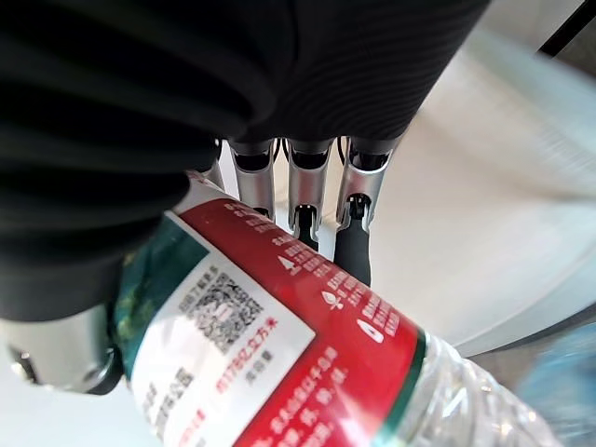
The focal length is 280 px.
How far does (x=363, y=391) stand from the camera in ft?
0.210

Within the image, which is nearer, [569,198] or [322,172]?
[322,172]

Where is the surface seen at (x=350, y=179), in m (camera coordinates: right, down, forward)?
(0.027, -0.025, 0.124)

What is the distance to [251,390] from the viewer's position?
0.062 m

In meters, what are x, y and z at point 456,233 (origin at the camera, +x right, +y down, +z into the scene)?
(0.246, -0.004, 0.416)

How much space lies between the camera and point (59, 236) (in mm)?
52

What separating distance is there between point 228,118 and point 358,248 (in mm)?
88

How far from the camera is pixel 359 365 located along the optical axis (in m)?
0.067

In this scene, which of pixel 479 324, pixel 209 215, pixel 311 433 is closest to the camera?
pixel 311 433

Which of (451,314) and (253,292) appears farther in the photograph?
(451,314)

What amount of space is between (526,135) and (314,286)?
1.032 ft

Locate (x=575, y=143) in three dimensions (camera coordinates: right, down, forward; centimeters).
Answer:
(27.6, -9.0, 26.8)

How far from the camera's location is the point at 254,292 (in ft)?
0.232

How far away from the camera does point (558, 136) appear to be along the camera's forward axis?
0.266m

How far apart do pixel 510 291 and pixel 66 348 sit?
488 mm

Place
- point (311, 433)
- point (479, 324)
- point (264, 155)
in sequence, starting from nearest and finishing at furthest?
point (311, 433)
point (264, 155)
point (479, 324)

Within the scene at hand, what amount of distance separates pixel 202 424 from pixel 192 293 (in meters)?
0.029

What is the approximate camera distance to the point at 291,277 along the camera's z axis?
0.075 m

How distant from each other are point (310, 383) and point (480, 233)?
0.412 metres

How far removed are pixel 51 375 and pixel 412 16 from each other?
0.367ft

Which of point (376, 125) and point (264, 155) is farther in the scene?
point (264, 155)

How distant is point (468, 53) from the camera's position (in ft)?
0.973

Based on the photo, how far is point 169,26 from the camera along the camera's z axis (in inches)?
1.51
